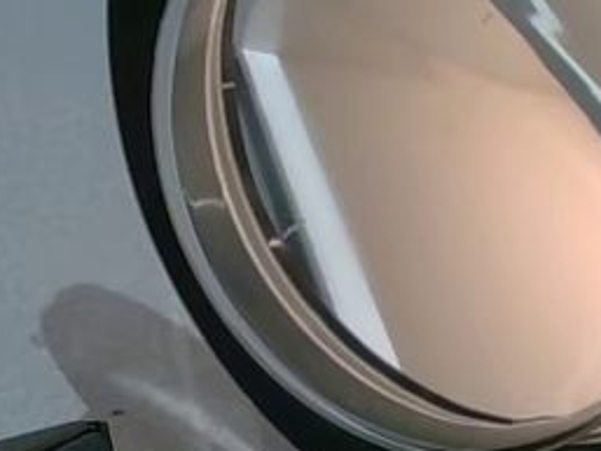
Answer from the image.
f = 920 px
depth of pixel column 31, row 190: 0.91 m
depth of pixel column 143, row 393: 0.76 m
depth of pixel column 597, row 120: 0.33 m
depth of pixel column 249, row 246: 0.40 m
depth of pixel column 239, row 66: 0.38 m
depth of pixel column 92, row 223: 0.90 m
